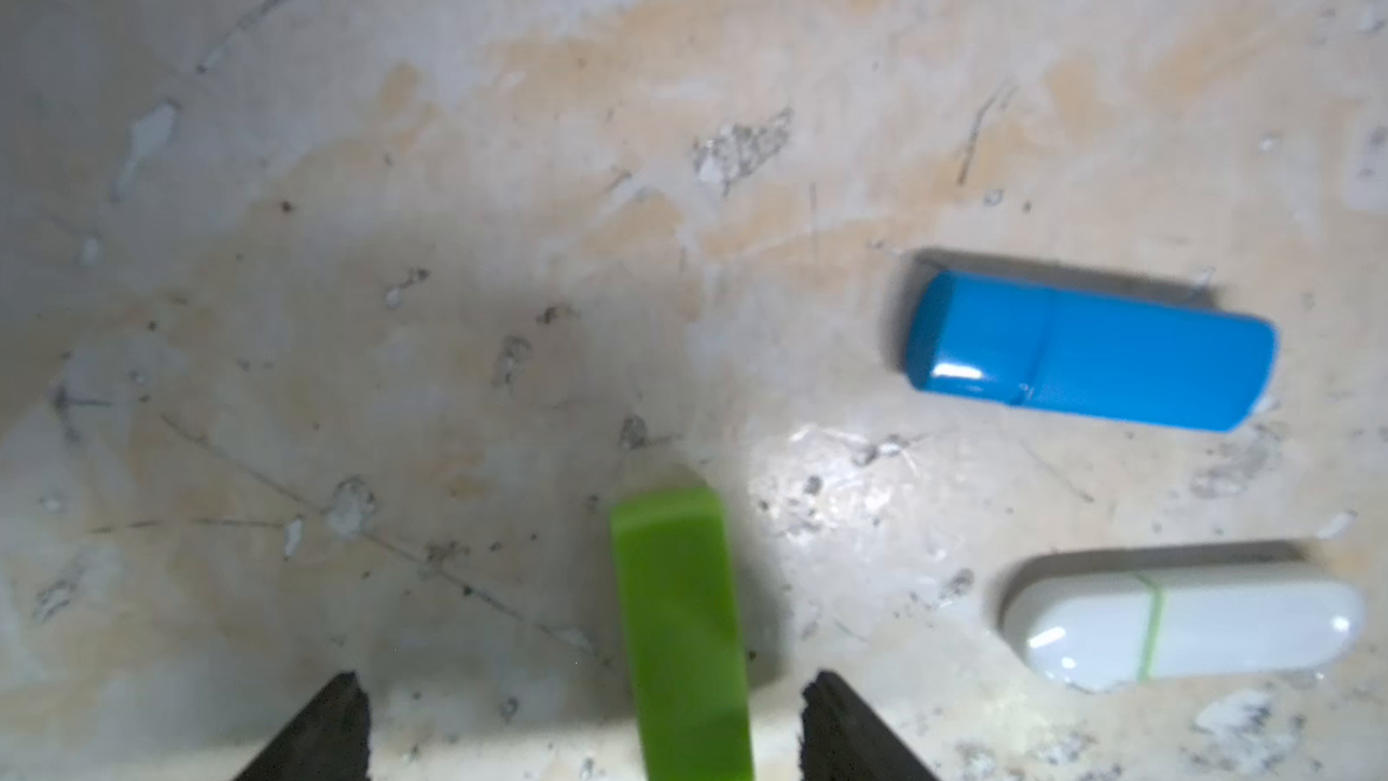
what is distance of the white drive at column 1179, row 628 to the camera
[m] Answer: Roughly 0.095m.
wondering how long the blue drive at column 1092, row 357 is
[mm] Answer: About 52mm, I think.
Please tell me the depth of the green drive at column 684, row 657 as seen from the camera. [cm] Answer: Depth: 8.6cm.
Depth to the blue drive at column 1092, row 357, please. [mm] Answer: 83mm or so.
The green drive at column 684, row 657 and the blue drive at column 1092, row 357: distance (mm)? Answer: About 71mm apart.
